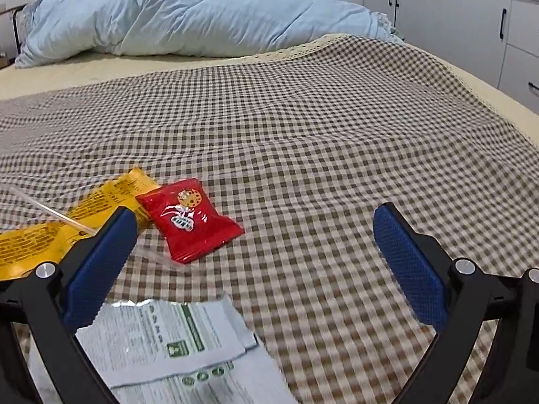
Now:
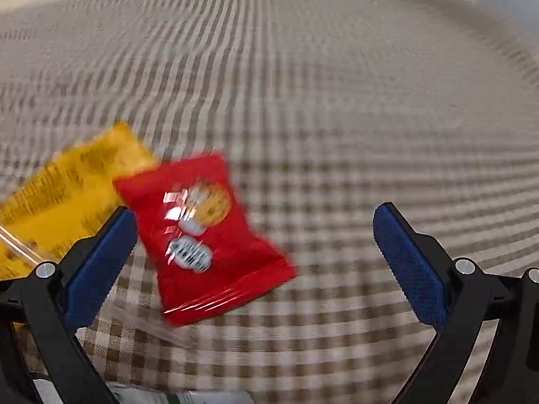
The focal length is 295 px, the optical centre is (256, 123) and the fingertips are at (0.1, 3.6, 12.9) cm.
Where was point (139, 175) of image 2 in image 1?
[151, 192]
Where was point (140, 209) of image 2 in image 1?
[154, 208]
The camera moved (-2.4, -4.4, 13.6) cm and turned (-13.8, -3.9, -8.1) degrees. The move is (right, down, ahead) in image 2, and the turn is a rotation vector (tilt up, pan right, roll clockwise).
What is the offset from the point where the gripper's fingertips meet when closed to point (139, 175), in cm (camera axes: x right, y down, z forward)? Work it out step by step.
Match in image 1: (151, 192)
Lens distortion: small
Without the rotation = (151, 192) rotated by (13.8, 3.9, 8.1) degrees = (172, 106)
Parallax in y = 106 - 175 = -69 px
Pixels from centre = 106 - 123 = -17 px
Depth = (focal length * move down - pixels from centre * move ahead) / parallax = (295 * (-4.4) - (-17) * 13.6) / (-69) = (-1298 - (-231.2)) / (-69) = -1066.8 / (-69) = 15.5 cm
Right of the camera ≈ -6.6 cm
Down from the camera ≈ 2.9 cm
Offset = (right, down, depth) - fingertips = (-6.6, 2.9, 15.5) - (0.1, 3.6, 12.9) = (-6.7, -0.7, 2.6) cm
Between the fingers? no
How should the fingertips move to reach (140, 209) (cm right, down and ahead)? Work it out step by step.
Match in image 1: (154, 208)
Lens distortion: large, but it mostly cancels out here
Without the rotation = (154, 208) rotated by (13.8, 3.9, 8.1) degrees = (174, 121)
Parallax in y = 121 - 209 = -88 px
Pixels from centre = 121 - 123 = -2 px
Depth = (focal length * move down - pixels from centre * move ahead) / parallax = (295 * (-4.4) - (-2) * 13.6) / (-88) = (-1298 - (-27.2)) / (-88) = -1270.8 / (-88) = 14.4 cm
Right of the camera ≈ -6.2 cm
Down from the camera ≈ 4.6 cm
Offset = (right, down, depth) - fingertips = (-6.2, 4.6, 14.4) - (0.1, 3.6, 12.9) = (-6.3, 1.0, 1.5) cm
Between the fingers? no
